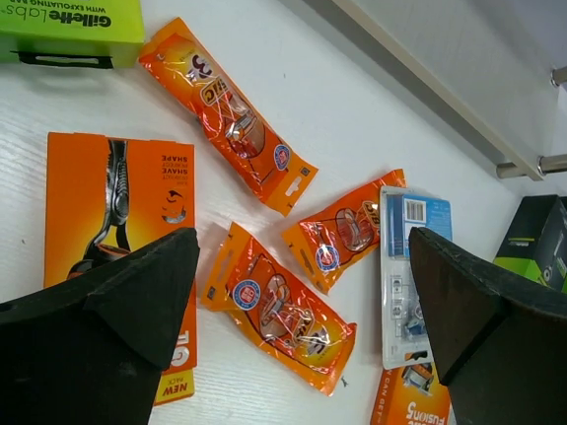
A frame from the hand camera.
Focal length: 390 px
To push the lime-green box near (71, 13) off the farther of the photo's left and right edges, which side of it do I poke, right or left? left
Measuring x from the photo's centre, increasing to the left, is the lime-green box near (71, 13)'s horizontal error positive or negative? positive
